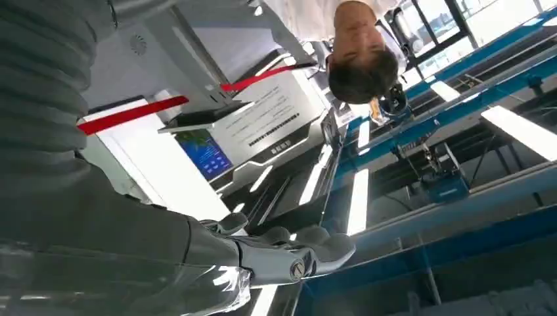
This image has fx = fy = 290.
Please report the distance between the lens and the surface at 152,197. About 3.32 m.
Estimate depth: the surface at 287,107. About 8.25 m.
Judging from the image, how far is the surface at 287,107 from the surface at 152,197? The distance is about 5.59 m.
